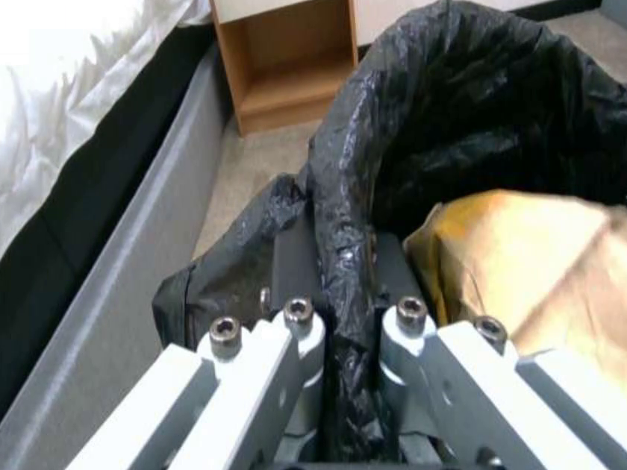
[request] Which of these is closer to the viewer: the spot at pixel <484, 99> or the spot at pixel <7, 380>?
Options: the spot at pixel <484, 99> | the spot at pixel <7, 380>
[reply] the spot at pixel <484, 99>
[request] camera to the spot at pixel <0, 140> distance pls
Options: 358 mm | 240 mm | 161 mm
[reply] 358 mm
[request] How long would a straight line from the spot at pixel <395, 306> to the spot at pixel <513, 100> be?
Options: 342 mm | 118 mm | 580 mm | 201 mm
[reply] 118 mm
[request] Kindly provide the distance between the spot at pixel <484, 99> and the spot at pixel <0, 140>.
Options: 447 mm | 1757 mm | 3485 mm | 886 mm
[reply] 447 mm
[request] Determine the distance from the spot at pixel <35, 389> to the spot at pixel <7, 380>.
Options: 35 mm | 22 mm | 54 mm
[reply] 35 mm
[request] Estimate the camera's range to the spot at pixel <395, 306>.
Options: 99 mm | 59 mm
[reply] 99 mm
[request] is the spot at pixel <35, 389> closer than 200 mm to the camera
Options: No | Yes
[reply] No
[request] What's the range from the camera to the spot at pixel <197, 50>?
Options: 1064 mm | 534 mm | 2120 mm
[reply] 1064 mm
